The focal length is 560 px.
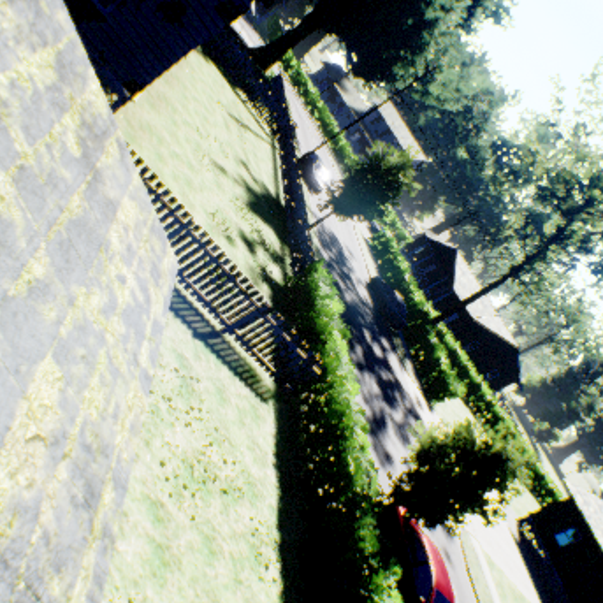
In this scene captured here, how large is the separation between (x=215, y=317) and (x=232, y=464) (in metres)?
4.34

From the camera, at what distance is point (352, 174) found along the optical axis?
32583 mm

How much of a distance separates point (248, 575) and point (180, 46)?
1323 cm

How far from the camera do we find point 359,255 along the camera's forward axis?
150ft

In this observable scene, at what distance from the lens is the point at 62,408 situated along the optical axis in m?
2.51

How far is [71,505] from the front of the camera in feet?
7.92

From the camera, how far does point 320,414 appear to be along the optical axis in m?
16.6

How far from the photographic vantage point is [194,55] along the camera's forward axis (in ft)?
103

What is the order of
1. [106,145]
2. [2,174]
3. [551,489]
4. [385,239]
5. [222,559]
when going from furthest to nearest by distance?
[551,489]
[385,239]
[222,559]
[106,145]
[2,174]

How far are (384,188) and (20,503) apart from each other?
3056cm

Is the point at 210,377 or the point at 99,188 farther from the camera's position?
the point at 210,377

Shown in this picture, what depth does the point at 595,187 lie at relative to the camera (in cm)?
3761

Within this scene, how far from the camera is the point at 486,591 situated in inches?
999

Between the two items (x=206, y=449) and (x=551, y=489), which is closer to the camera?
(x=206, y=449)

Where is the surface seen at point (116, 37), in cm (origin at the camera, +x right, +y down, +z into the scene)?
(-511, -729, 1487)

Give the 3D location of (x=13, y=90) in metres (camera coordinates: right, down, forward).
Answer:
(-1.46, -1.07, 2.72)

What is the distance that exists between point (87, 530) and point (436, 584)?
15.4 meters

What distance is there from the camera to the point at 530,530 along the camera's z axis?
42.5m

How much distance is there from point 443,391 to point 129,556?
31.4 meters

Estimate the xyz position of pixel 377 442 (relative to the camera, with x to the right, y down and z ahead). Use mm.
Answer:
(2977, 5602, 23240)

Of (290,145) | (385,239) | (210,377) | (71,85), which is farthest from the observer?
(385,239)

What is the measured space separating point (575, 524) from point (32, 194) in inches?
1811

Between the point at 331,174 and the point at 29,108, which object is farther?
the point at 331,174
